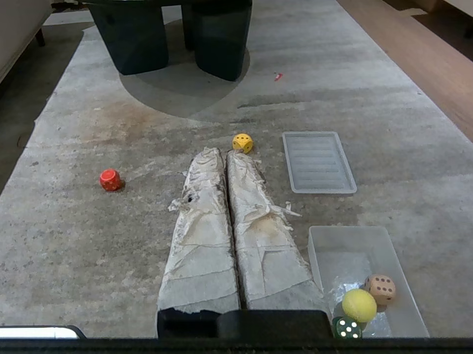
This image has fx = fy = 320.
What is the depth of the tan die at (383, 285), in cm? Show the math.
Physical size: about 5.7 cm
Edges: (372, 296), (391, 279)
Size in pixels = sqrt((391 - 372)^2 + (296 - 279)^2) = 25 px
Distance = focal length * physical size / size in pixels = 320 * 5.7 / 25 = 73.0 cm
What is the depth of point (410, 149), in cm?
103.3
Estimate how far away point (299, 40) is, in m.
1.606
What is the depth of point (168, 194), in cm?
97.4
